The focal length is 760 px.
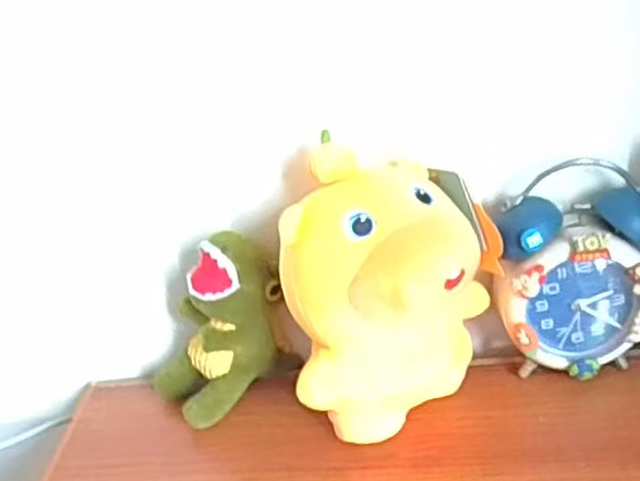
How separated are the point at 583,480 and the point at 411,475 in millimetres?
103

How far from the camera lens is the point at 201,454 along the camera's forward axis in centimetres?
49.9

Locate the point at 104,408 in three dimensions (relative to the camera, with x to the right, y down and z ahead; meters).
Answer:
(-0.159, 0.124, 0.555)

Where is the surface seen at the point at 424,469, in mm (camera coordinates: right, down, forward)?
(65, 142, 460)

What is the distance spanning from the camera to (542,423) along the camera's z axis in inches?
18.82

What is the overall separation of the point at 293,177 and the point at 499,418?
0.21 m

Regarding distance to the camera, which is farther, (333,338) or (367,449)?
(367,449)

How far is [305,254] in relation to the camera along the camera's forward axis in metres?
0.43

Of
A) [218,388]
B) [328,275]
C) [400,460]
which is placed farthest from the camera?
[218,388]

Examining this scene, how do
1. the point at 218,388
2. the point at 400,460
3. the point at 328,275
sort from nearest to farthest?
the point at 328,275
the point at 400,460
the point at 218,388

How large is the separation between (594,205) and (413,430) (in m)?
0.19

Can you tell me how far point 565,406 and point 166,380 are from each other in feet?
0.92

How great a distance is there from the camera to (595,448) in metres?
0.46

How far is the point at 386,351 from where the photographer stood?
16.86 inches

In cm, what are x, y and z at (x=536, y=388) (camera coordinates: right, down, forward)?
(15.0, 10.2, 51.2)

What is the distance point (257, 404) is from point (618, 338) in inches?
9.91

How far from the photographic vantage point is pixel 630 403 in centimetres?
49.4

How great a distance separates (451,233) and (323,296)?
0.08 metres

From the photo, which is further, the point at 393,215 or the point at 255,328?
the point at 255,328

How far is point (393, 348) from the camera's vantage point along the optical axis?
1.405 ft

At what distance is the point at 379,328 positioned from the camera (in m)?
0.42

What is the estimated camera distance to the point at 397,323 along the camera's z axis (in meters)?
0.42

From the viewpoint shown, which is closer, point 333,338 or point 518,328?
point 333,338
